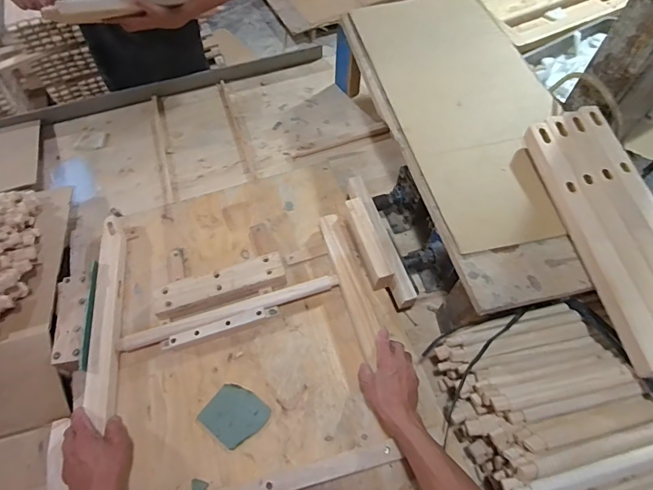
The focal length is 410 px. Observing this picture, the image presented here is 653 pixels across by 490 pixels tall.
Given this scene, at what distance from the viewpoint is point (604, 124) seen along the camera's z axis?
732mm

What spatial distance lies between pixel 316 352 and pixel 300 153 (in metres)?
0.509

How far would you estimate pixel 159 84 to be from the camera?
1115mm

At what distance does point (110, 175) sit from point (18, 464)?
637 millimetres

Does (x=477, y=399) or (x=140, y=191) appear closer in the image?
(x=477, y=399)

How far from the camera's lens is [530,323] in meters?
0.685

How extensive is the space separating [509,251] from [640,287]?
0.183m

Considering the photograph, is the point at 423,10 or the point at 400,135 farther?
the point at 423,10

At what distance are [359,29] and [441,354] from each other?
0.733 m

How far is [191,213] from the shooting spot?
89.7 cm

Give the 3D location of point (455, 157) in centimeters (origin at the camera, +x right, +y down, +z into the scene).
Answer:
(24.2, -16.6, 78.0)

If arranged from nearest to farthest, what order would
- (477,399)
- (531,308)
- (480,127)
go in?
(477,399) < (531,308) < (480,127)

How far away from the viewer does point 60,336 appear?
0.689m

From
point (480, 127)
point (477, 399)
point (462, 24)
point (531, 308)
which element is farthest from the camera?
point (462, 24)

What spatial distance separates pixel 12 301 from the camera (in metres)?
0.695

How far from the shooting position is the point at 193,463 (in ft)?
2.123

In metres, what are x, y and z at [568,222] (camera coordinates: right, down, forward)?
(0.389, -0.036, 0.680)

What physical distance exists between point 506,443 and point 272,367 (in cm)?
38.8

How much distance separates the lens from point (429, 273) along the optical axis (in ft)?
2.850

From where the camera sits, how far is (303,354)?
74.4cm

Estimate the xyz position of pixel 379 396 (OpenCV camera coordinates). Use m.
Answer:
(0.079, 0.229, 0.619)

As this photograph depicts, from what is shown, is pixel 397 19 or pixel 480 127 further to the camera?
pixel 397 19

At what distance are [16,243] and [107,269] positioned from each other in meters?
0.173
